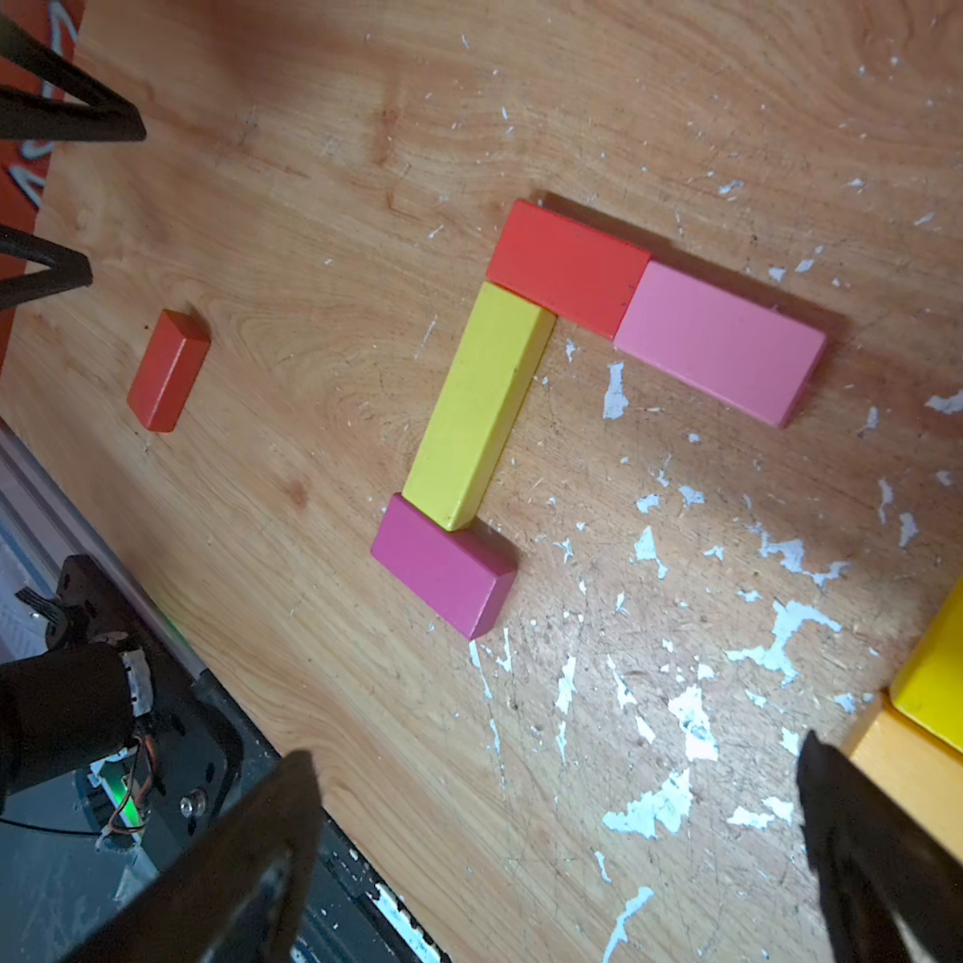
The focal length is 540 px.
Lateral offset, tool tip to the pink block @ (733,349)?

right: 5.2 cm

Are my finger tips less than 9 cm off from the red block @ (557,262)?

no

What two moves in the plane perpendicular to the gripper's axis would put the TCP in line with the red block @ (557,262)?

left: 0.3 cm; up: 6.3 cm

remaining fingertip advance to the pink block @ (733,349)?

roughly 10.3 cm

